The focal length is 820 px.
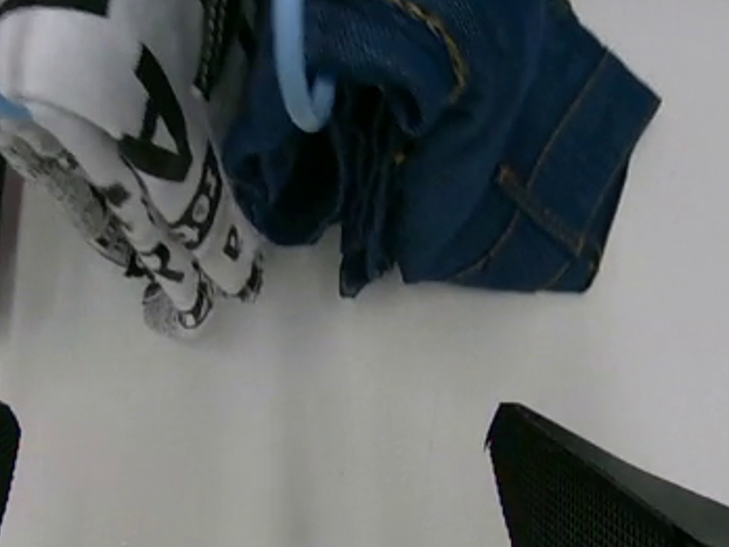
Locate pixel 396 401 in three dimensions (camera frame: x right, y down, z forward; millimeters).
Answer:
(14, 60, 383)

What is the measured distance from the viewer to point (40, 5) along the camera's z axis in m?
0.163

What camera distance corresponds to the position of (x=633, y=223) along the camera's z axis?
42.2cm

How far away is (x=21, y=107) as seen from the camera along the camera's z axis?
16.5 cm

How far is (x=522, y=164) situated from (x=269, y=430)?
0.169m

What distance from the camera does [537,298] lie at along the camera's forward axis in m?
0.406

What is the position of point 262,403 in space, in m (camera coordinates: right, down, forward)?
(-0.049, 0.062, 0.385)

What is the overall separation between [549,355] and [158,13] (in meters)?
0.262

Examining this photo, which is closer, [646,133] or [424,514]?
[424,514]

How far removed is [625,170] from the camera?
1.403 feet

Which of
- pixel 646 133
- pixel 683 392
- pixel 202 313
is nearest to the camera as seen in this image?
pixel 202 313

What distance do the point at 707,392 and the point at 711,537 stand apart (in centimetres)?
31.2

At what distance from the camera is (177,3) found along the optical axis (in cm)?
19.9

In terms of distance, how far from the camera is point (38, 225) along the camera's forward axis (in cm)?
43.5

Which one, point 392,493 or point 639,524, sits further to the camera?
point 392,493

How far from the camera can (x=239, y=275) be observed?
0.336 meters

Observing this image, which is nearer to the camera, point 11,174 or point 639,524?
point 639,524

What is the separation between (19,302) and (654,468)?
1.043 feet

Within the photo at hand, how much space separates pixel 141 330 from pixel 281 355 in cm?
7.4

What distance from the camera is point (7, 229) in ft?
1.427

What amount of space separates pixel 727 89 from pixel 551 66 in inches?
4.68

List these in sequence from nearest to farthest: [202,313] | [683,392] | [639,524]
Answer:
[639,524] → [202,313] → [683,392]

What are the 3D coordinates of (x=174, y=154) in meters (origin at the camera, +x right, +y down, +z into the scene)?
(-0.048, -0.030, 0.206)
